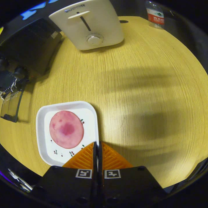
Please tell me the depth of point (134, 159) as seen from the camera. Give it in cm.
Approx. 13.0 centimetres

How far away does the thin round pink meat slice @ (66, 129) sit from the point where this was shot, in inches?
Approx. 6.6 inches

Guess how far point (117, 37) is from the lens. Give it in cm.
Approx. 15.9 centimetres

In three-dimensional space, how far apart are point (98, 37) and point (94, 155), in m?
Approx. 0.235 metres

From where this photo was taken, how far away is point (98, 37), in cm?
Approx. 14.8 centimetres

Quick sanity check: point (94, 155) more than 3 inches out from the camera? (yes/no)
Yes

